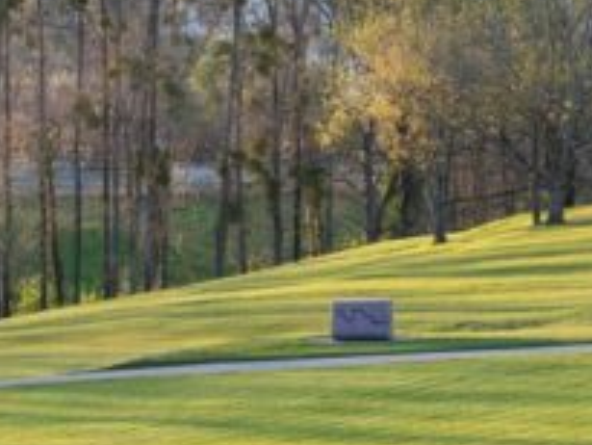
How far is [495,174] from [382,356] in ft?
135

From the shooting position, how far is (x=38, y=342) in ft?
148

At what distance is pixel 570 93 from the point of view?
6191 centimetres

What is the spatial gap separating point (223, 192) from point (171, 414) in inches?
1588

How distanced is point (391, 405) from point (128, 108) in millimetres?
42601

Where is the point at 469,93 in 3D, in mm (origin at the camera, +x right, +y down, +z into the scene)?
(3692, -2747, 61956)

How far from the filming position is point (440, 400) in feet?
101

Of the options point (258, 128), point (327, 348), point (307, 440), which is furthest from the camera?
point (258, 128)

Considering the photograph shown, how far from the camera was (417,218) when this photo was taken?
78.2 meters

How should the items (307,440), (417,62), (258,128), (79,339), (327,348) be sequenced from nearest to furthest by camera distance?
(307,440) < (327,348) < (79,339) < (417,62) < (258,128)

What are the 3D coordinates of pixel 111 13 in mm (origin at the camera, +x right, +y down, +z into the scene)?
(-4656, -5299, 74054)

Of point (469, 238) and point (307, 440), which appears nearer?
point (307, 440)

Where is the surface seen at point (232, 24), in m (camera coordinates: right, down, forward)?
(-1.65, -5.16, 76.04)

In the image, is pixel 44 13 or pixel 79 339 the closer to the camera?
pixel 79 339

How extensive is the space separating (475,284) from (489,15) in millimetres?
14765

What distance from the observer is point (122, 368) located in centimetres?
3761

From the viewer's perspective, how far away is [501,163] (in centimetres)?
7569

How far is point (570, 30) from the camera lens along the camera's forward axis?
62238 millimetres

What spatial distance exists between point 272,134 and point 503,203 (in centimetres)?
712

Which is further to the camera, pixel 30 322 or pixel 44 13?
pixel 44 13

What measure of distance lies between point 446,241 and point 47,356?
23.1m

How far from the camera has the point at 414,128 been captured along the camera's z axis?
206 ft

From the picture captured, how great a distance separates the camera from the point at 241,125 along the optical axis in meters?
75.2
